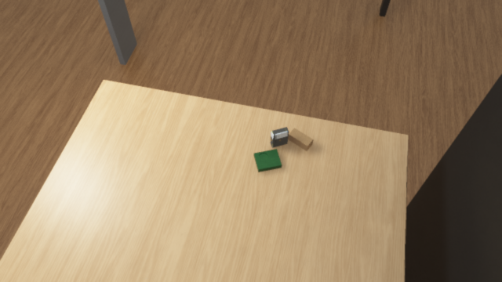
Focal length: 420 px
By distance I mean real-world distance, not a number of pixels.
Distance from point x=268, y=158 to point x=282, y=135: 76 mm
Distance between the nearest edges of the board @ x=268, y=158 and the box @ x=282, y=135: 14 mm
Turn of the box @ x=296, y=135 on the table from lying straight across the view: 38 degrees
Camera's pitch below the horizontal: 56 degrees
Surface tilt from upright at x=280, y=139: 0 degrees
